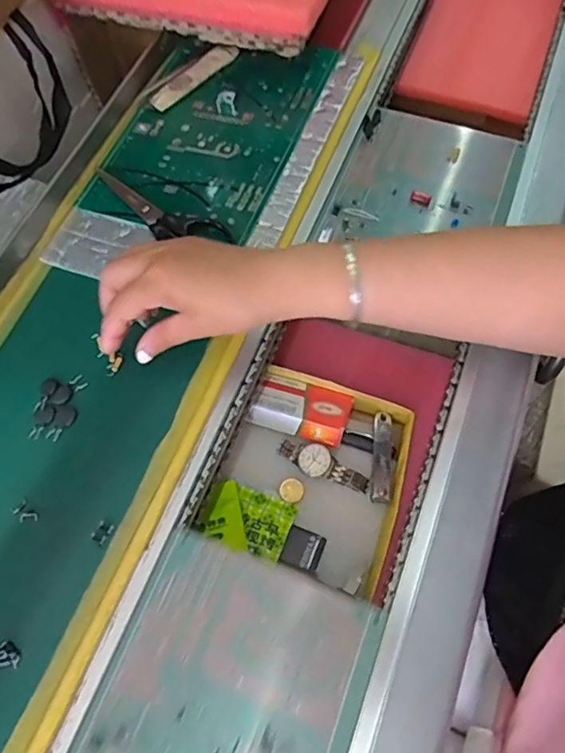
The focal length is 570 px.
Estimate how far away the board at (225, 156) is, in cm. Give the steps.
Edge pixels: (79, 207), (338, 55)
Physical size ≈ 26.9 cm
Size in the image = √((338 - 79)² + (207 - 55)²) = 300 px
Depth = focal length × physical size / size in the image = 570 × 26.9 / 300 = 51.1 cm
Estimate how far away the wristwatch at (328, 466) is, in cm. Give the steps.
Edge pixels: (278, 452), (368, 479)
Physical size ≈ 7.7 cm
Size in the image = √((368 - 278)² + (479 - 452)²) = 94 px
Depth = focal length × physical size / size in the image = 570 × 7.7 / 94 = 46.7 cm
